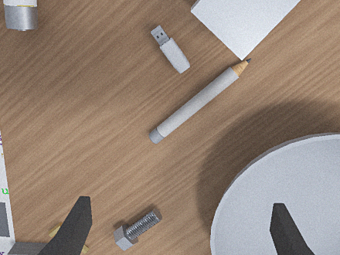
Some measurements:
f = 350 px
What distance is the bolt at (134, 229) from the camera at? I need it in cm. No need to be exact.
roughly 30 centimeters
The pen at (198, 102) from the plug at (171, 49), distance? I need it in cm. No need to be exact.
roughly 4 centimeters
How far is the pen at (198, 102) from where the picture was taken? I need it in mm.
roughly 262 millimeters
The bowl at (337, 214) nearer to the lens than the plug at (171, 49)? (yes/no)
no
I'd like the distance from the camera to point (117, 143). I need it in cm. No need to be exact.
roughly 29 centimeters
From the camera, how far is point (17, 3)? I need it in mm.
roughly 235 millimeters
